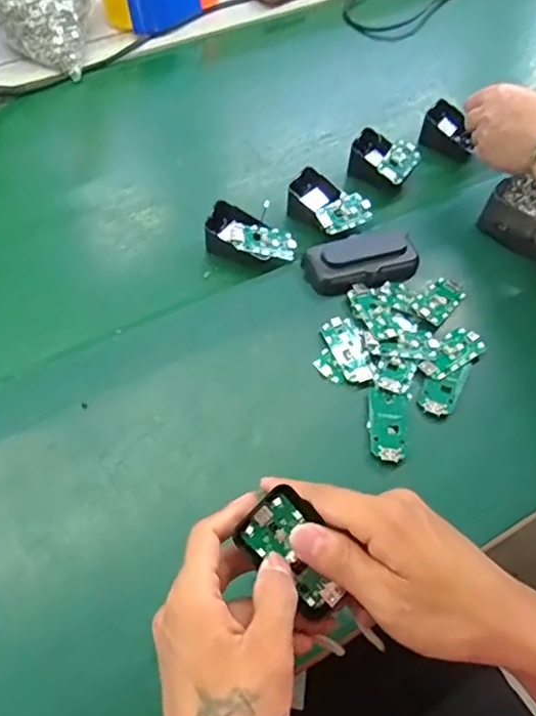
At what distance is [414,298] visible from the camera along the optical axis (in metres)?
0.555

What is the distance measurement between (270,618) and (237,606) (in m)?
0.050

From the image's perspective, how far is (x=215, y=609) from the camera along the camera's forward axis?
28.2cm

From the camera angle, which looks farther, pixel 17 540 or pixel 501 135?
pixel 501 135

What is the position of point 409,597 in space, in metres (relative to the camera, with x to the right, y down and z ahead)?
(0.069, 0.118, 0.293)

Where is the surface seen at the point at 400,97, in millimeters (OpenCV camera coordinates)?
(171, -335, 762)

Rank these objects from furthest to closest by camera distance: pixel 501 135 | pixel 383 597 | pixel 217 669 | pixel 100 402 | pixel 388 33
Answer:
pixel 388 33 → pixel 501 135 → pixel 100 402 → pixel 383 597 → pixel 217 669

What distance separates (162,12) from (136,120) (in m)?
0.142

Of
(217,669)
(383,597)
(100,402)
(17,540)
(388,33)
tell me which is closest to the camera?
(217,669)

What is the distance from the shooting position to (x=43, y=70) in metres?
0.723

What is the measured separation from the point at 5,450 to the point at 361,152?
18.24 inches

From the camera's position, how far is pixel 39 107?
74.9cm

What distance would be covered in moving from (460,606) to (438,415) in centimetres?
22.5

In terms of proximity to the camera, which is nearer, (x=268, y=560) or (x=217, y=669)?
(x=217, y=669)

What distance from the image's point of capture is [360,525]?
1.014ft

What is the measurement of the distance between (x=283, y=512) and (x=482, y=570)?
105 millimetres

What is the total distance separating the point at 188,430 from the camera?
0.475 m

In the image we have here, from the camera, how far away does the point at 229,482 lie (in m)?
0.460

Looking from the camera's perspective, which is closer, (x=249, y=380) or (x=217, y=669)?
(x=217, y=669)

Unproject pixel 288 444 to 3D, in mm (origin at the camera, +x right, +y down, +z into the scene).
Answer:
(17, 70, 479)

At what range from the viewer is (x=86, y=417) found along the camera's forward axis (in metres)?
0.467

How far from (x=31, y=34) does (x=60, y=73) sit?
0.171 ft

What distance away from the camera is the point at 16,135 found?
0.745m
